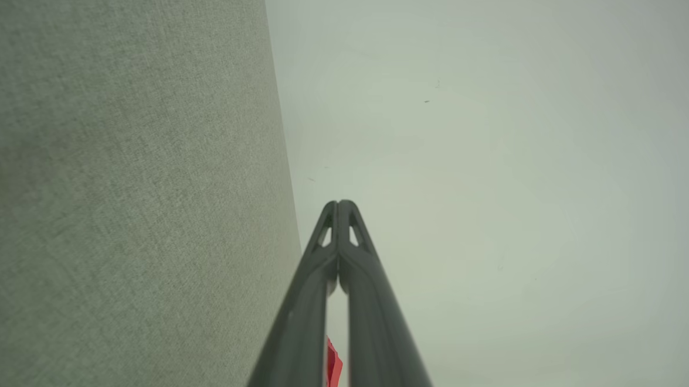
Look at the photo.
1. How far away from the viewer does the spot at 58,178 sit in cm? A rough figure will do. Say it as you would aloud.
twelve centimetres
2. How far away from the viewer does the spot at 52,304 sit in cm? A rough figure will do. Say it as you would aloud.
twelve centimetres
3. How far away from the viewer does the spot at 44,308 sit in cm? A rough figure will do. Say it as you would aloud.
eleven centimetres
4. How far away from the viewer does the spot at 526,256 sit in cm? A rough figure will do. Say it as you would aloud.
sixty-one centimetres
5. How far away from the viewer does the spot at 72,290 sit in cm? A rough figure will do. Say it as you would aloud.
thirteen centimetres
6. How far away from the viewer does the spot at 132,124 sit in cm? A rough figure will do. Say it as you would aloud.
sixteen centimetres
7. Is the spot at 644,36 in excess of 30 centimetres from the lens?
yes
